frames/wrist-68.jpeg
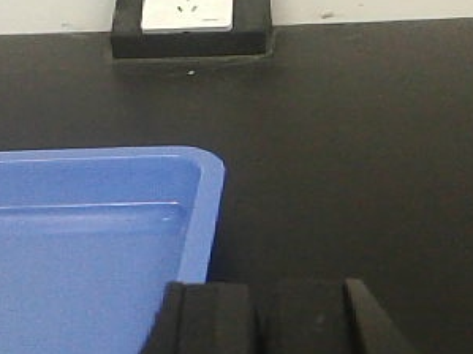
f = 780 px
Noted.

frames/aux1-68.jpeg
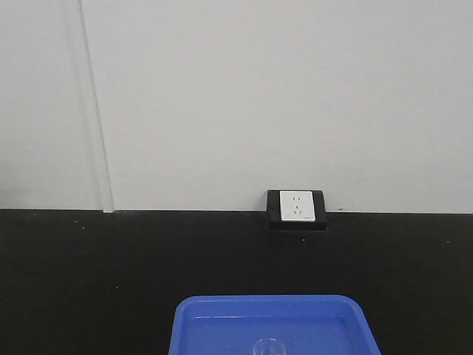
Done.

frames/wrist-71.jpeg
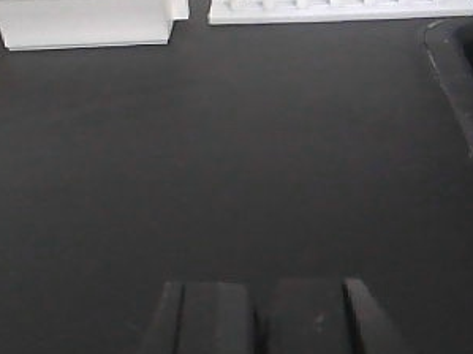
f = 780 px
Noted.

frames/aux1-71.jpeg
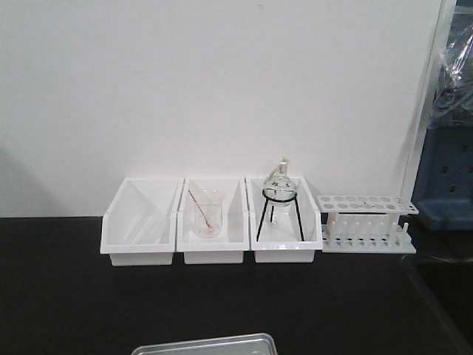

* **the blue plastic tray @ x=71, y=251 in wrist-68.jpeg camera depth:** 456 mm
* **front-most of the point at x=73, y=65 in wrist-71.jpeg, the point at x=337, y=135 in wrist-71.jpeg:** The point at x=337, y=135 in wrist-71.jpeg
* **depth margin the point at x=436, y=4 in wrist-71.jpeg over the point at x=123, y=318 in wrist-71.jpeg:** 275 mm
